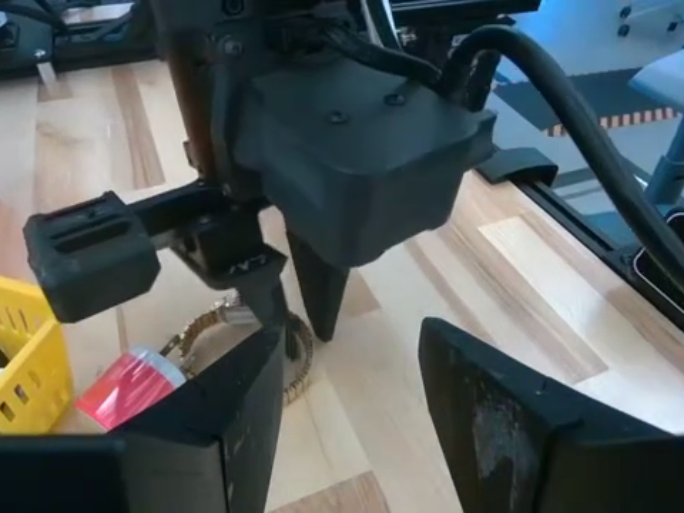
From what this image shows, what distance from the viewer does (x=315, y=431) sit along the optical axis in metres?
0.20

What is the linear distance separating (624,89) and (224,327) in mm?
2701

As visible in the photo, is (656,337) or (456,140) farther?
(656,337)

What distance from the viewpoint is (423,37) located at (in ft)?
1.86

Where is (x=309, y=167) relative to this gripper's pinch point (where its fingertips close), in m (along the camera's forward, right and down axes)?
(0.008, -0.012, -0.043)

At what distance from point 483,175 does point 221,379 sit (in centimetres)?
30.5

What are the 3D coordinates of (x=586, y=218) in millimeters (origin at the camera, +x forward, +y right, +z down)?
(316, 162, -25)

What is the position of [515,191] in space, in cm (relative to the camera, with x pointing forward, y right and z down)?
(33.2, 12.1, -4.6)

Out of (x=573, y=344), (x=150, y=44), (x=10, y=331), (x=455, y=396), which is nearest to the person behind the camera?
(x=455, y=396)

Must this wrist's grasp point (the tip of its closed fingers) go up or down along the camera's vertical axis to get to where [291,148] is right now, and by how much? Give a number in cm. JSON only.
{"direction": "up", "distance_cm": 4.9}

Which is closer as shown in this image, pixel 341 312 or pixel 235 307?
pixel 235 307

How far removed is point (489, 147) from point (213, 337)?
0.523 ft

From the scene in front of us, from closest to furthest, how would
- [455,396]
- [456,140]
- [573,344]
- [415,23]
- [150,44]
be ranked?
[455,396], [456,140], [573,344], [150,44], [415,23]

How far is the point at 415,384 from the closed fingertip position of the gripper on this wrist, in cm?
12.0

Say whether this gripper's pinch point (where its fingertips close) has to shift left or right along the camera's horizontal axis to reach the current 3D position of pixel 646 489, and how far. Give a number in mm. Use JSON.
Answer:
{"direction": "right", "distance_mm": 26}

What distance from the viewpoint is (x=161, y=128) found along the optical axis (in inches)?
14.38

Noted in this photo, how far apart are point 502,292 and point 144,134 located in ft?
0.95

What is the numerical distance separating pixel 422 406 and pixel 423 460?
2.5 cm

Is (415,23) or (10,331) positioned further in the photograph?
(415,23)

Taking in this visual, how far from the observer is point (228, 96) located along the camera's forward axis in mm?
140

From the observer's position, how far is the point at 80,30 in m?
0.44

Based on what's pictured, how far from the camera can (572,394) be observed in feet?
0.23

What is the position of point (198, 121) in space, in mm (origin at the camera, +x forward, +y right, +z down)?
(154, -49, -46)

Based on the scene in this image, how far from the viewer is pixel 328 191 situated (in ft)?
0.38

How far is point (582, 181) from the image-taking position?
1.78m

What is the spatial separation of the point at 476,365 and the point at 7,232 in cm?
30.4

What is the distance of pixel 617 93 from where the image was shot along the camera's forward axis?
91.00 inches
